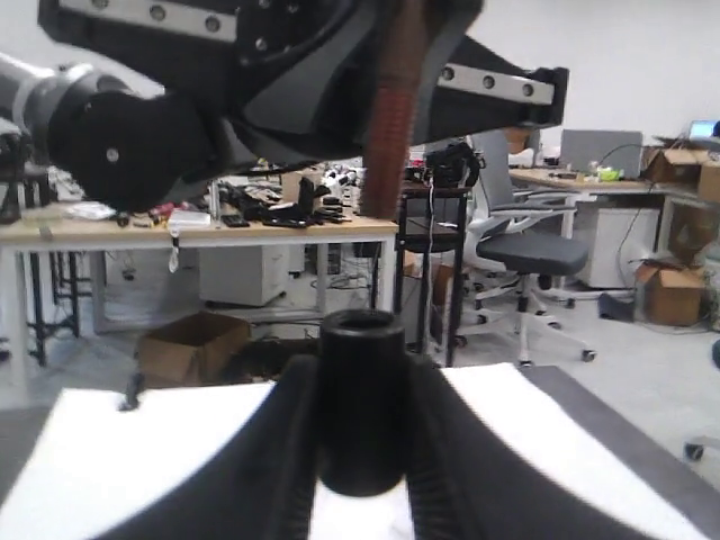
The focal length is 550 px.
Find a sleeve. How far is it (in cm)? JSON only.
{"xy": [361, 389], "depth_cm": 10.4}
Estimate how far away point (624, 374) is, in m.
2.507
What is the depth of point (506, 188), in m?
2.803
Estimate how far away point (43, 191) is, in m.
2.313
